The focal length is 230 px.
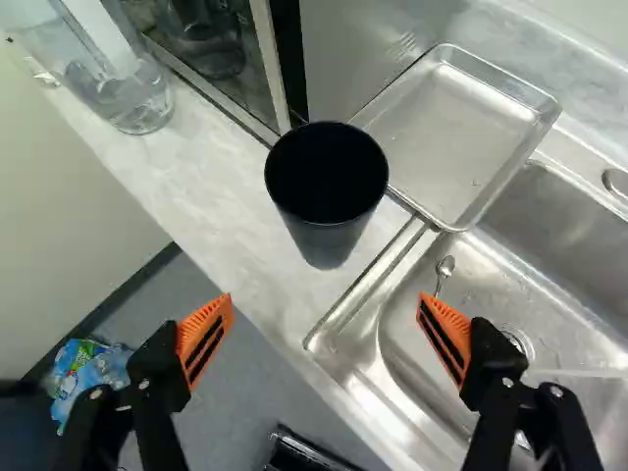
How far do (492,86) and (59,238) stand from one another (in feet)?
4.199

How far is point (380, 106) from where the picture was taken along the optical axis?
0.385 meters

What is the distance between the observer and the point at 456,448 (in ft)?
0.807

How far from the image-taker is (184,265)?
1.211m

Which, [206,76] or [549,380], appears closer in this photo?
[206,76]

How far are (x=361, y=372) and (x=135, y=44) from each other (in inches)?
20.77

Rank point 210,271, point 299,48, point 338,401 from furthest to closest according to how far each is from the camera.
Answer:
point 210,271 > point 338,401 > point 299,48

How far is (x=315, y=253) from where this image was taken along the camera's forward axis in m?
0.234

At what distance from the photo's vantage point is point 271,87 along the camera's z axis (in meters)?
0.231

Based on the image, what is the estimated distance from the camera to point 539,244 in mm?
454

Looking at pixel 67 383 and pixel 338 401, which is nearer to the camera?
pixel 338 401

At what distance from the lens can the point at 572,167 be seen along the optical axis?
36.3 cm

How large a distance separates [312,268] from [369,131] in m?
0.244

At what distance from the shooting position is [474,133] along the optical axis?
381 mm

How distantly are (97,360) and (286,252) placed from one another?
118.7 centimetres

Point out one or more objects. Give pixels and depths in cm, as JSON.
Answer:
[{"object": "metal tray", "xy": [452, 127], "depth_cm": 38.8}, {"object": "bench", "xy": [221, 190], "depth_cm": 35.3}]

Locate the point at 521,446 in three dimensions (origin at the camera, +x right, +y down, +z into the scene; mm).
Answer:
(254, 259, 288)

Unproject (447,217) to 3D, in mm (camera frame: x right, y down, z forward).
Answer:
(174, -39, 326)
